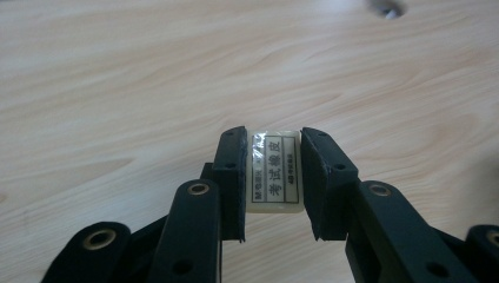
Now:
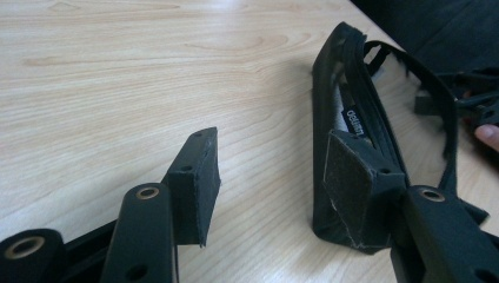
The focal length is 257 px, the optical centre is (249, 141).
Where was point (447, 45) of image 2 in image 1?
out of view
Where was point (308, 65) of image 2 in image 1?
out of view
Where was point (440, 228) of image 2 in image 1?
on the gripper
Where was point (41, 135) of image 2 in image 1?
out of view
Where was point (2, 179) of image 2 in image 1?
out of view
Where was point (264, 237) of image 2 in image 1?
out of view
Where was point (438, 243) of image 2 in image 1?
on the gripper
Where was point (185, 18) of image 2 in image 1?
[347, 112]
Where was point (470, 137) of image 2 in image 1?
out of view
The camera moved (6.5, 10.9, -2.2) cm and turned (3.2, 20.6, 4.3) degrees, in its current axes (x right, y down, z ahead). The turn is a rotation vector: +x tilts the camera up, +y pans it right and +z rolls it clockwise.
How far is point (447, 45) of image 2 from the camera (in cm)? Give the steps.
In image 1: out of view, so can't triangulate
Depth ≈ 100.8 cm
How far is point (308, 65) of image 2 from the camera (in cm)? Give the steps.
In image 1: out of view, so can't triangulate
Depth ≈ 29.8 cm
